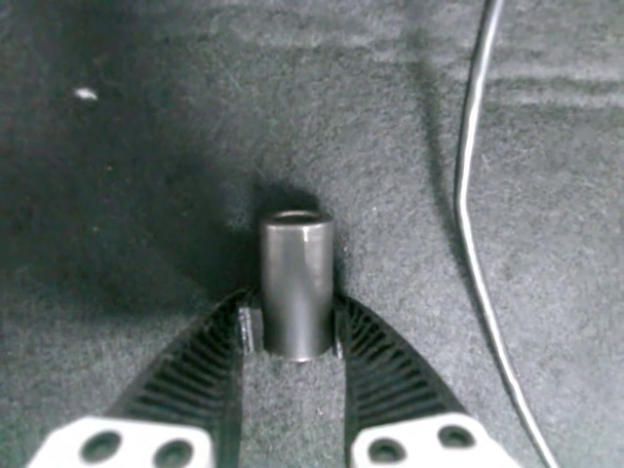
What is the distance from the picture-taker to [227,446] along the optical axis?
0.276 ft

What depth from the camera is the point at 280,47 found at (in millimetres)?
117

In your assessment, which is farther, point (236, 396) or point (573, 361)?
point (573, 361)

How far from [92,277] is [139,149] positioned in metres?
0.04

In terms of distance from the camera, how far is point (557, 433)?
137 millimetres

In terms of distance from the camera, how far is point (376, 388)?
0.09 m

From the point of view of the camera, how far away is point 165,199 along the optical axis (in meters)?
0.12

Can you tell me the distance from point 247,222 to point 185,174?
21 mm

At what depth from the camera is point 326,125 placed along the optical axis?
0.12 meters

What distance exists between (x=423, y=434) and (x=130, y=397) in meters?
0.05

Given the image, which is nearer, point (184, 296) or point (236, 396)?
point (236, 396)

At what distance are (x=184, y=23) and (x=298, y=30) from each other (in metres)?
0.03

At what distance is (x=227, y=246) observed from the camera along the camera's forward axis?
0.408ft

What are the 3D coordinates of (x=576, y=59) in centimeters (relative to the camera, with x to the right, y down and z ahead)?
(7.2, -4.5, 11.9)

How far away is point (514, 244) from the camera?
0.13m

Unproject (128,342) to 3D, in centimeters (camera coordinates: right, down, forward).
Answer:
(-5.2, 3.3, 12.9)

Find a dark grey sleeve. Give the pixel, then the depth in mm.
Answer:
(297, 283), 108 mm
